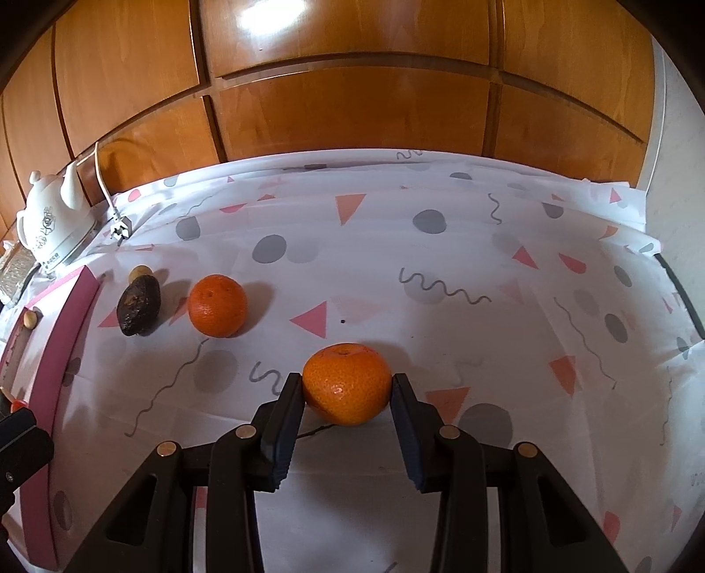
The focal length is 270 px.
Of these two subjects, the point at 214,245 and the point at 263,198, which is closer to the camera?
the point at 214,245

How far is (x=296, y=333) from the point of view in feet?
0.539

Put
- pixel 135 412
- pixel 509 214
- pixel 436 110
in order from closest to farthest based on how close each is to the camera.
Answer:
pixel 135 412
pixel 509 214
pixel 436 110

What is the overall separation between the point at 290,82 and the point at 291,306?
302mm

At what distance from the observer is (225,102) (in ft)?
0.886

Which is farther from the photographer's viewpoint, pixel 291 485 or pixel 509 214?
pixel 509 214

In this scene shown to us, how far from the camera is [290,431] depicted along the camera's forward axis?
87 millimetres

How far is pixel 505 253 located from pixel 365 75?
27.3cm

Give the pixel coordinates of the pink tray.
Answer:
(66, 326)

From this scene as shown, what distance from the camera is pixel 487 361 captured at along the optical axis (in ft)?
0.461

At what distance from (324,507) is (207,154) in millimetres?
446

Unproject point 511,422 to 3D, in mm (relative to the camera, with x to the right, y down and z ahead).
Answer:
(87, 61, 113)

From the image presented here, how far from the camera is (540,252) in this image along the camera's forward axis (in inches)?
7.85

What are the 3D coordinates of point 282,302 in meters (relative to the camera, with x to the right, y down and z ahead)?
(-0.044, -0.003, 0.182)

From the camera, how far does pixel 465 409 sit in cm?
12.3

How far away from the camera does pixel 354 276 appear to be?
7.64 inches

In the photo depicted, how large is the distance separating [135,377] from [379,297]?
0.592 feet

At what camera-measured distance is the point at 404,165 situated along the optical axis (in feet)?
1.006
